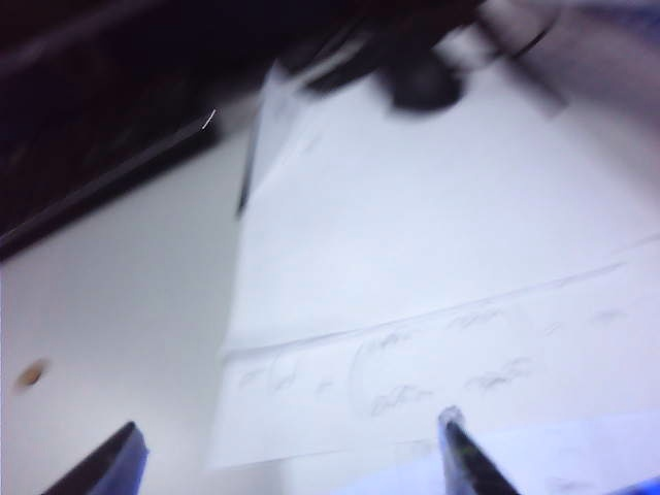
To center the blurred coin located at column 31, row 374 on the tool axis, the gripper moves 0.204 m left and 0.163 m down.
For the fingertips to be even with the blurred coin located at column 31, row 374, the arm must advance 0.163 m.
